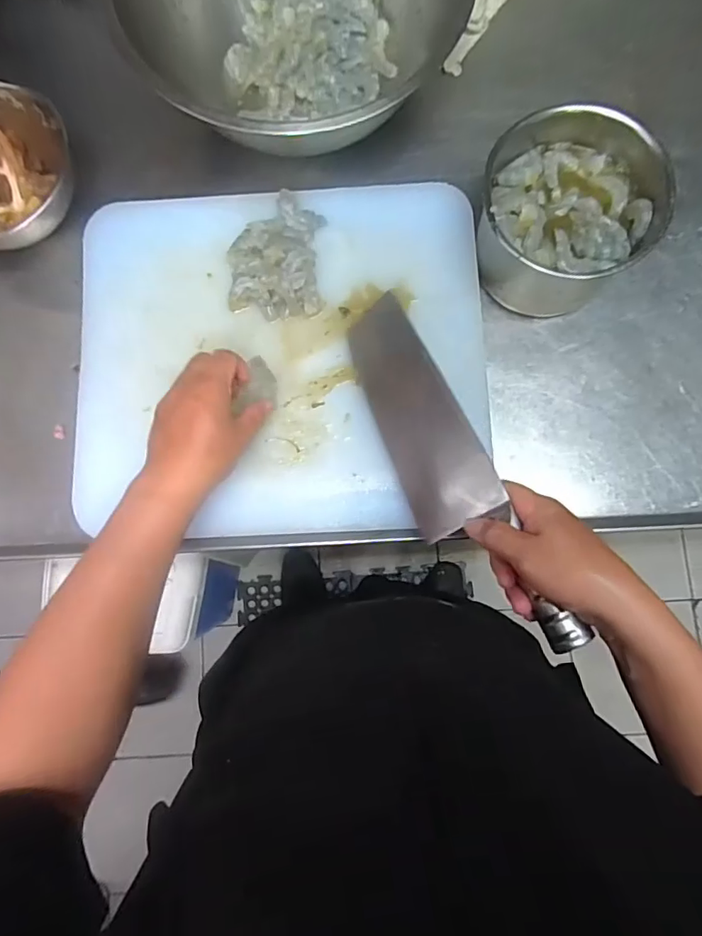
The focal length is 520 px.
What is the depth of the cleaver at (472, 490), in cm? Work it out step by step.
Endpoints: (362, 313), (562, 653)
True size ≈ 33.7 cm
Size in the image = √((562 − 362)² + (653 − 313)²) = 394 px
Depth = focal length × true size ÷ size in the image = 520 × 33.7 ÷ 394 = 44.5 cm
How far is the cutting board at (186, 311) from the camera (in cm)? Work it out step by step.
Endpoints: (78, 366), (486, 366)
True size ≈ 39.0 cm
Size in the image = 486 − 78 = 408 px
Depth = focal length × true size ÷ size in the image = 520 × 39.0 ÷ 408 = 49.7 cm
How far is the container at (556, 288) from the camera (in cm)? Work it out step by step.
Endpoints: (571, 104), (571, 313)
True size ≈ 19.5 cm
Size in the image = 313 − 104 = 209 px
Depth = focal length × true size ÷ size in the image = 520 × 19.5 ÷ 209 = 48.5 cm
